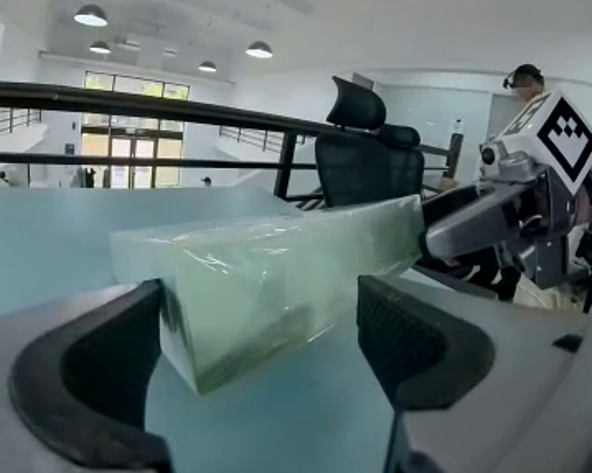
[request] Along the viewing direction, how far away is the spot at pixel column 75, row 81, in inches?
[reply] About 166 in.
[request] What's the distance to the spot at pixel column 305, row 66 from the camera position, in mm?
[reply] The spot at pixel column 305, row 66 sits about 4810 mm away.
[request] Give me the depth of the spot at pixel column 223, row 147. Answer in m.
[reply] Estimated at 7.47 m.
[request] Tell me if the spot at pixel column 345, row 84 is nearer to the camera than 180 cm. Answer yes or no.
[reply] yes
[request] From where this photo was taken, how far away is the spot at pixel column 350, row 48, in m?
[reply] Close to 3.96 m.
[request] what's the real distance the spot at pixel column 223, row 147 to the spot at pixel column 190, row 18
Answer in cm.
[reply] approx 406 cm
